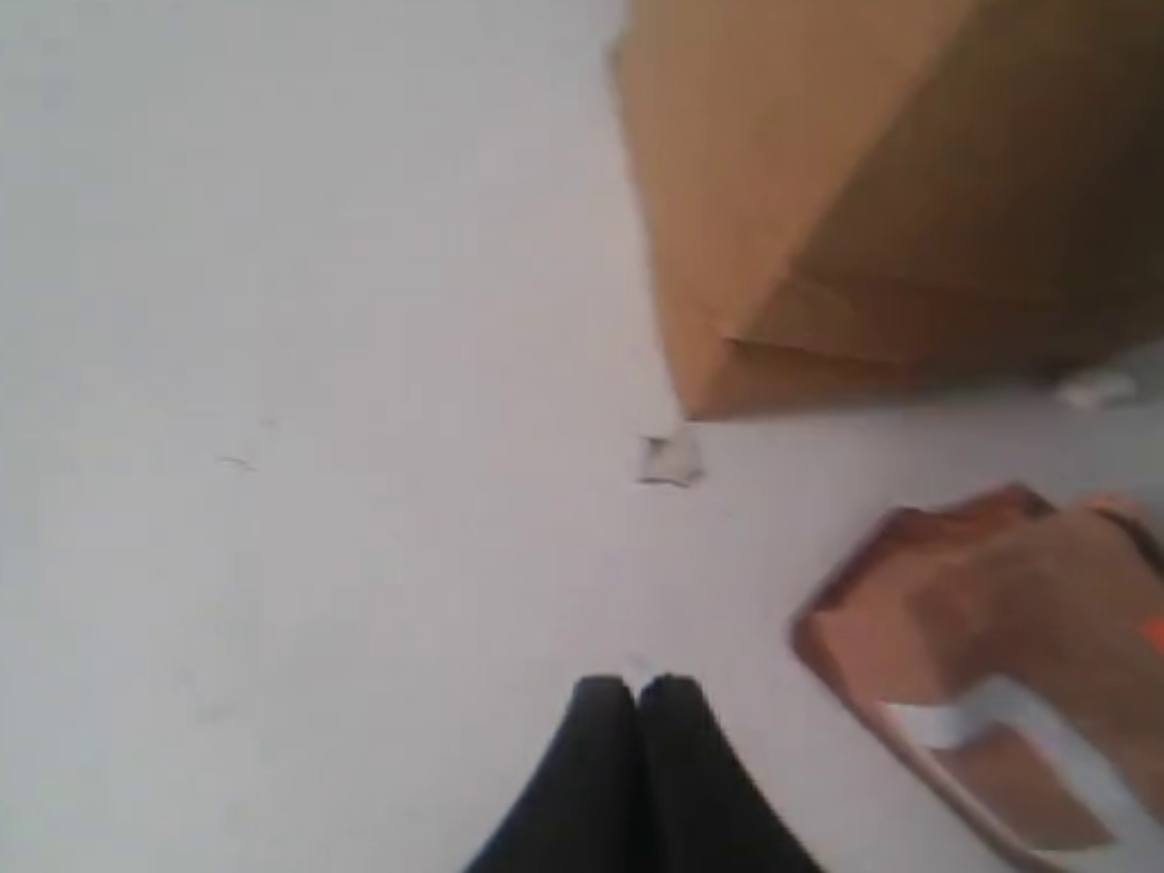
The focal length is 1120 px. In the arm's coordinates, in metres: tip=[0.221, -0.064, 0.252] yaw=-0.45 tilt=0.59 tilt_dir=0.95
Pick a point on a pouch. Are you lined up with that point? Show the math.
Pouch: at (1090, 703)
Spot straight below the gripper: (535, 729)
Error right in the picture ≈ 0.109 m
Error up in the picture ≈ 0.008 m
Picture right, in the arm's axes = (cos(yaw), sin(yaw)) = (cos(-0.45), sin(-0.45)) = (0.900, -0.435)
Picture up, in the arm's axes = (-sin(yaw), cos(yaw)) = (0.435, 0.900)
Move = error right × picture right + error up × picture up = 0.109 × (0.900, -0.435) + 0.008 × (0.435, 0.900) = (0.102, -0.040) m
Target = tip + move = (0.221, -0.064) + (0.102, -0.040) = (0.323, -0.104) m
Distance to move = √(0.102² + (-0.040)²) = 0.110 m
Lined up (within 0.02 m)? 0.110 ≥ 0.02, so no
